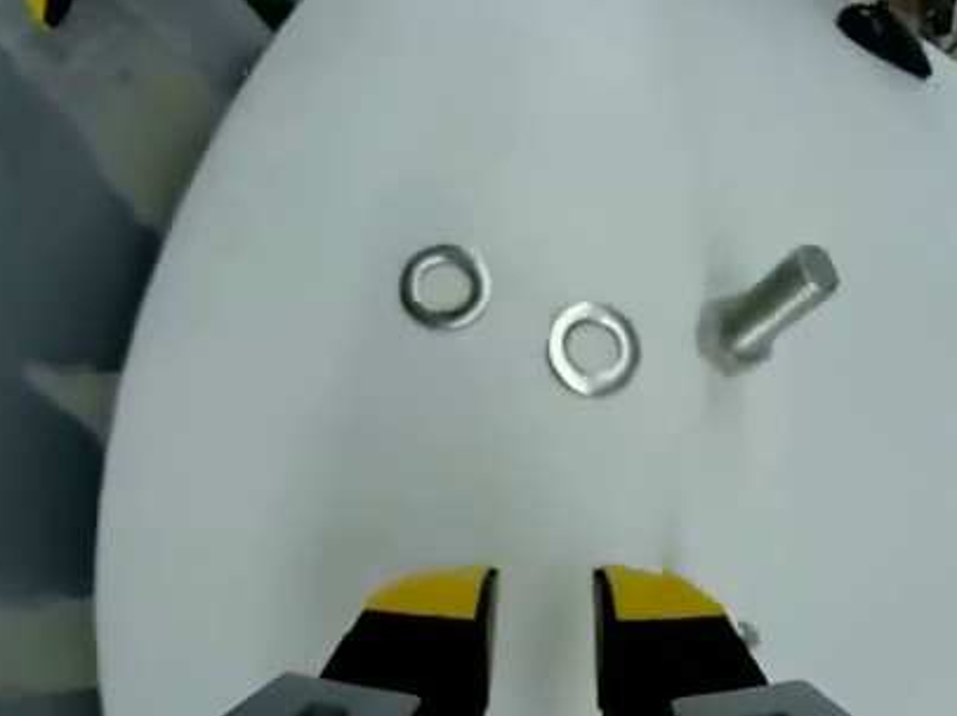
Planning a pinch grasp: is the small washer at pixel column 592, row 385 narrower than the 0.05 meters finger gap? Yes
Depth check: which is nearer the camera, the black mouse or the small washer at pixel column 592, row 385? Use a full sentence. Depth-wise, of the black mouse and the small washer at pixel column 592, row 385, the nearer is the small washer.
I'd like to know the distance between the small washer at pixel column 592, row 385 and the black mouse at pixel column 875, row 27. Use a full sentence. From the small washer at pixel column 592, row 385 to the black mouse at pixel column 875, row 27 it is 0.411 meters.
